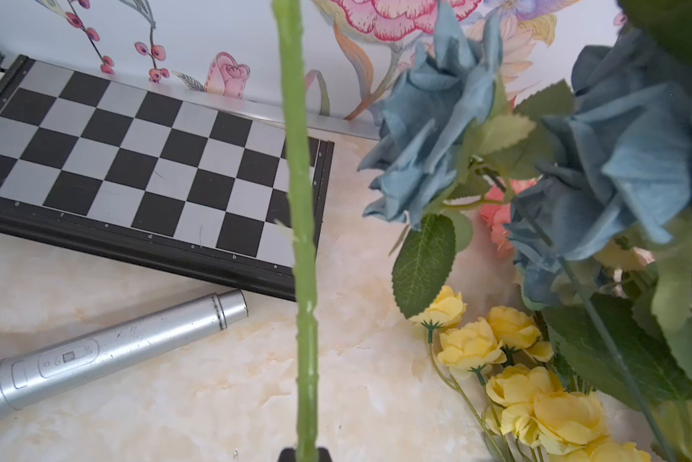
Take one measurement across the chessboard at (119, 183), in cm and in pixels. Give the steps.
Physical span ≈ 15.9 cm
Endpoints: (103, 255), (142, 89)
Span in pixels = sqrt((142 - 103)^2 + (255 - 89)^2) = 171 px
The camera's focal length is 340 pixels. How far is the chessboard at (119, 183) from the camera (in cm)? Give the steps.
Distance from the camera = focal length * physical span / span in pixels = 340 * 15.9 / 171 = 31.6 cm
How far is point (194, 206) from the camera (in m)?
0.30
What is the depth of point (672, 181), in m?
0.10
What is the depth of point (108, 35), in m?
0.36
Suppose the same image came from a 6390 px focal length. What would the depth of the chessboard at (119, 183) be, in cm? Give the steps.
Distance from the camera = focal length * physical span / span in pixels = 6390 * 15.9 / 171 = 594.2 cm
